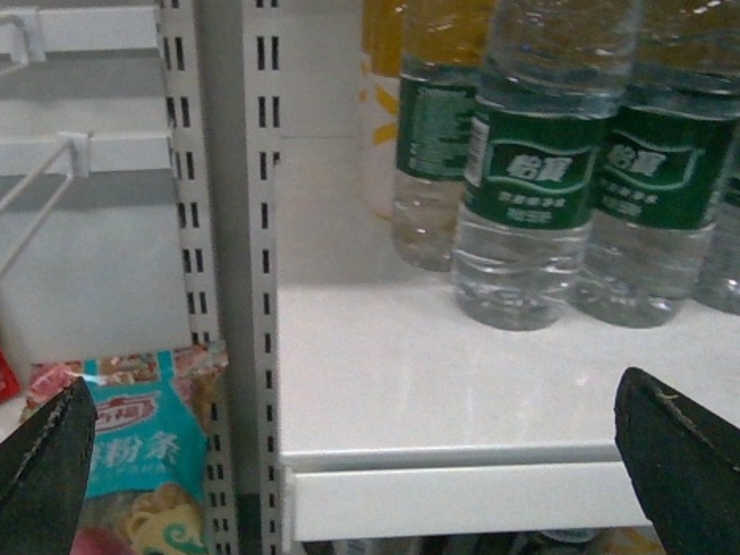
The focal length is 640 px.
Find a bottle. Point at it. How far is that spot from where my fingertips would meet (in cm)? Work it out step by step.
Where the fingertips would meet: pixel (351, 414), depth: about 10.0 cm
Bottle: pixel (558, 59), depth: about 27.1 cm
Forward = object depth - fingertip depth = 27.1 - 10.0 = 17.1 cm
Right of the fingertips: about 10.4 cm
Down from the fingertips: about -11.3 cm
Distance = sqrt(forward^2 + right^2 + down^2) = sqrt(17.1^2 + 10.4^2 + (-11.3)^2) = 23.0 cm
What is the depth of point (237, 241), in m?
0.63
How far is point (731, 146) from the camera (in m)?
0.29
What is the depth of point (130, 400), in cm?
58.6
